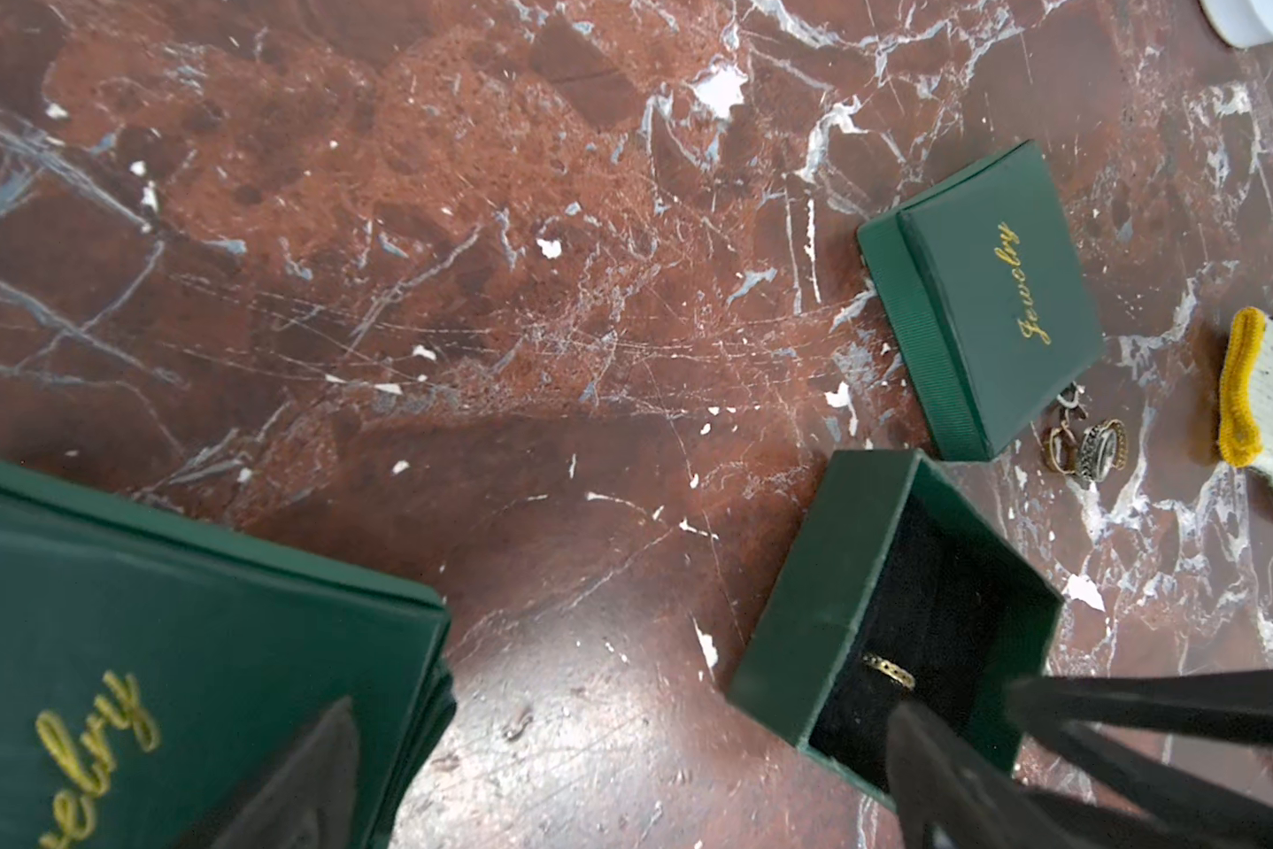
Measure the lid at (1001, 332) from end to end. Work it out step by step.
Actual size ~ 8.4 cm
Edge pixels: (943, 182), (1035, 418)
Apparent size = sqrt((1035 - 943)**2 + (418 - 182)**2) = 253 px
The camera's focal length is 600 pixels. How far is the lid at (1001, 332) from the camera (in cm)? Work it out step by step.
Depth = focal length * actual size / apparent size = 600 * 8.4 / 253 = 19.9 cm
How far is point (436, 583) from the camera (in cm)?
14.0
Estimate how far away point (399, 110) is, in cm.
14.4
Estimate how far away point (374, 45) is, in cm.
14.3
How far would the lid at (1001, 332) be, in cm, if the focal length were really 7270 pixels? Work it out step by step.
Depth = focal length * actual size / apparent size = 7270 * 8.4 / 253 = 241.4 cm
